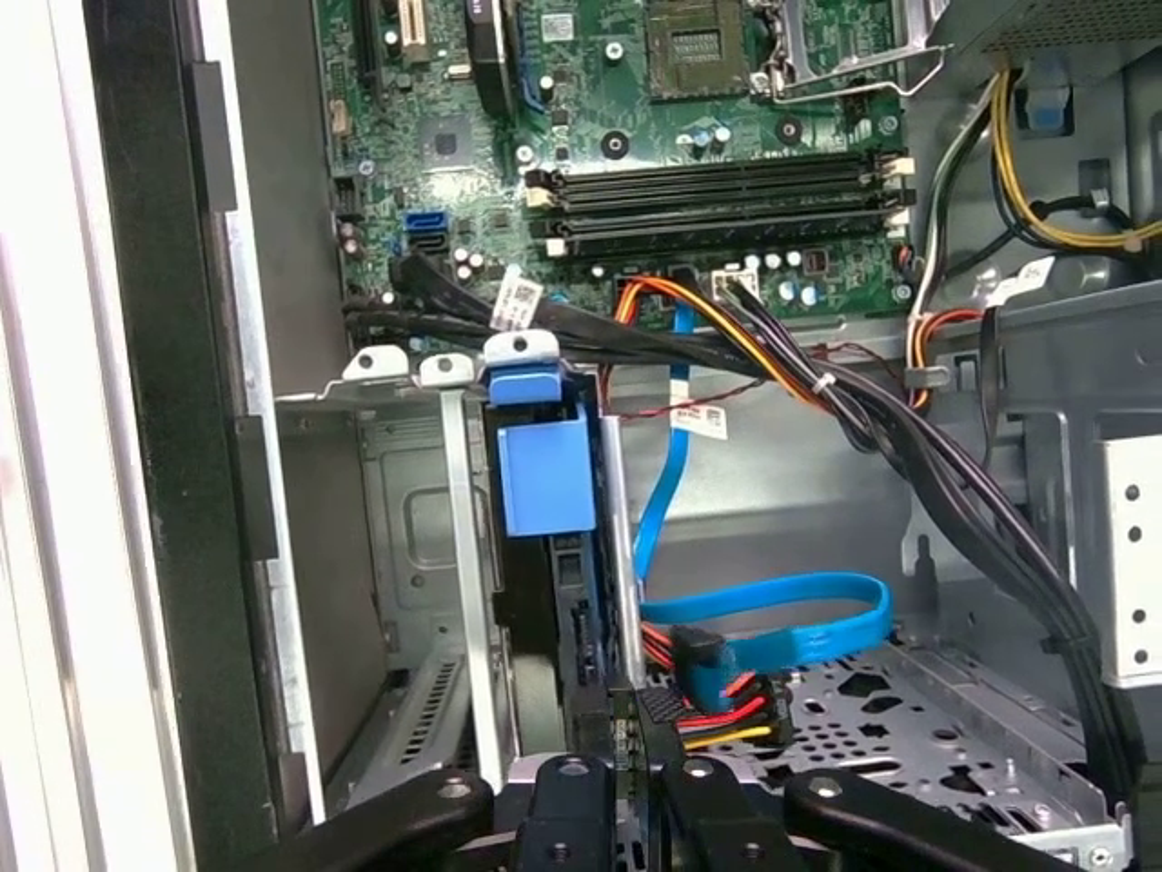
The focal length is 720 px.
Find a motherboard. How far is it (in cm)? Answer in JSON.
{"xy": [594, 144], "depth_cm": 30.5}
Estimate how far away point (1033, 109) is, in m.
0.319
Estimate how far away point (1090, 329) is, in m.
0.215
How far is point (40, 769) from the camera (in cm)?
32.9
